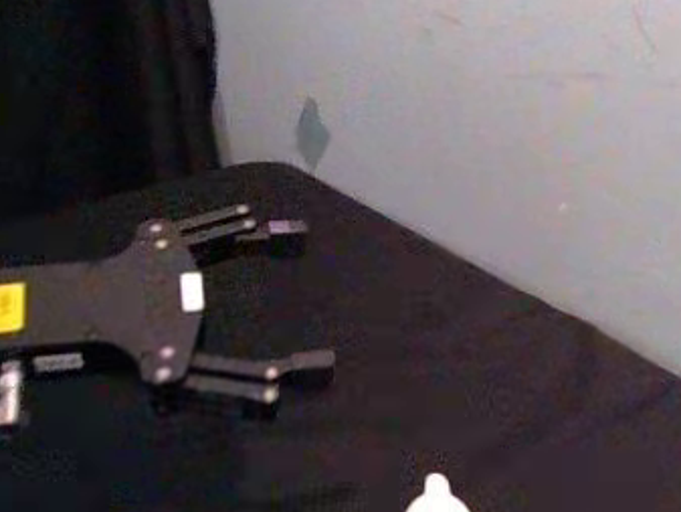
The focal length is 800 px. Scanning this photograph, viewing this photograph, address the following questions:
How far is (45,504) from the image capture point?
42.5 centimetres

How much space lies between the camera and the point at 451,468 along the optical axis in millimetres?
422

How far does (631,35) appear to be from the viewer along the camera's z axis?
0.447 meters

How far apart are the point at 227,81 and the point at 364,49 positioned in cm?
29.6

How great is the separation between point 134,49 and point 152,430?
560 millimetres

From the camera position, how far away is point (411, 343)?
531mm

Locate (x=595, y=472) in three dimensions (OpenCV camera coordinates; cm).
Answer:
(13.4, 11.4, 40.7)

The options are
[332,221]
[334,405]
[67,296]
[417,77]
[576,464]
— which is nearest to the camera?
[67,296]

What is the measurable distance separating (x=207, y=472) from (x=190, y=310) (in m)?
0.143

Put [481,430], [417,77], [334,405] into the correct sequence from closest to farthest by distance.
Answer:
1. [481,430]
2. [334,405]
3. [417,77]

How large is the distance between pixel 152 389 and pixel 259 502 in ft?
0.430

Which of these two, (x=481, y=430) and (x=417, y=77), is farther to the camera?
(x=417, y=77)

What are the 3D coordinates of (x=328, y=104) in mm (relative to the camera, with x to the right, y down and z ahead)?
(-10, -142, 756)

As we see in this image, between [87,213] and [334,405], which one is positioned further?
[87,213]

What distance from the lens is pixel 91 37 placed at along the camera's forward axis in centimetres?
90.8

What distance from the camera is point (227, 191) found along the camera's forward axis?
31.31 inches

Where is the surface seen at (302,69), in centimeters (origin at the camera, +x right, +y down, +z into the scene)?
(-3.6, -17.9, 78.1)

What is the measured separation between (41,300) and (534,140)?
0.341m

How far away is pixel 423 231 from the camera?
2.238 feet

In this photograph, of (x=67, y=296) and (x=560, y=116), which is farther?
(x=560, y=116)

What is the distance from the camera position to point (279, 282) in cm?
62.3

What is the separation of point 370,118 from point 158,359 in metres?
0.429

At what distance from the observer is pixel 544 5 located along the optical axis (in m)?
0.496
